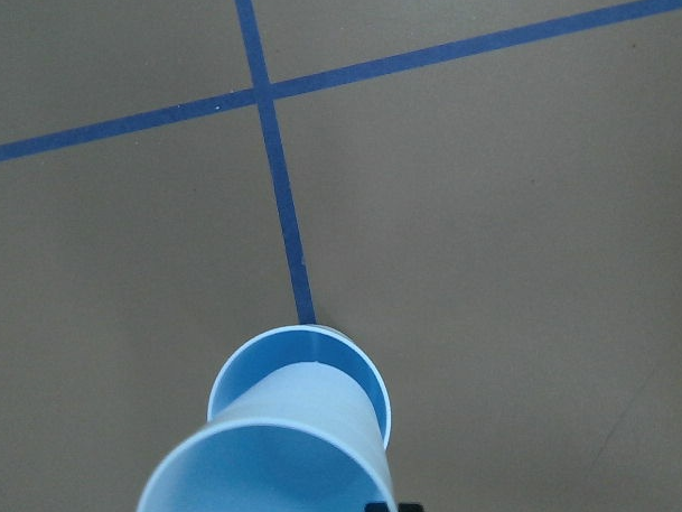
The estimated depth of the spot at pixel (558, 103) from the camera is 29.5 cm.
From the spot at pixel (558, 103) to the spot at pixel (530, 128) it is 2.1 cm.
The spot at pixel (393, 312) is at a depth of 29.9 cm.
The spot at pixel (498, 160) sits 29.6 cm from the camera.
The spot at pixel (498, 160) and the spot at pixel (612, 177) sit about 6.4 cm from each other.
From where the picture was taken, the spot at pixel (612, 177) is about 29.2 cm away.
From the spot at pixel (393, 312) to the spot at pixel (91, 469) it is 20.2 cm.
